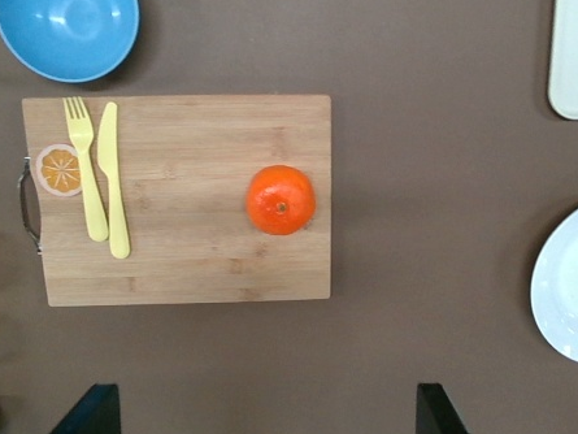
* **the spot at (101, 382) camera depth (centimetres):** 62.7
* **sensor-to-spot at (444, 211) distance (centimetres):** 59.3
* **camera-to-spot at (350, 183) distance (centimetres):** 58.1
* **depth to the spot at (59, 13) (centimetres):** 51.0
